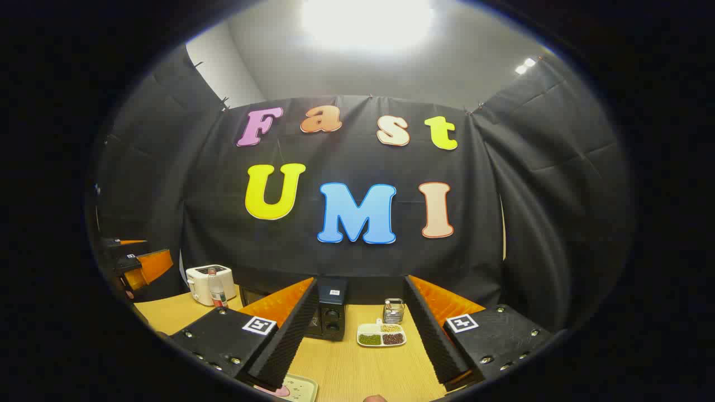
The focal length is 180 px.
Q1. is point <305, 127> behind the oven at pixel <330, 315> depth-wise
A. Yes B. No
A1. A. Yes

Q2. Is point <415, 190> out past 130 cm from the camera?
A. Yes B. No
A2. B. No

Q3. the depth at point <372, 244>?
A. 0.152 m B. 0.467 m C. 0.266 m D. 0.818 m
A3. D. 0.818 m

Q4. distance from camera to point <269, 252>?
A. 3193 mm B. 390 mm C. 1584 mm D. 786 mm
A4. D. 786 mm

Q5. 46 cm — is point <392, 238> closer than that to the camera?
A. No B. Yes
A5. A. No

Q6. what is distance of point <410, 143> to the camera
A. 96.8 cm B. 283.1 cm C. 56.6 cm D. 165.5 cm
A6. A. 96.8 cm

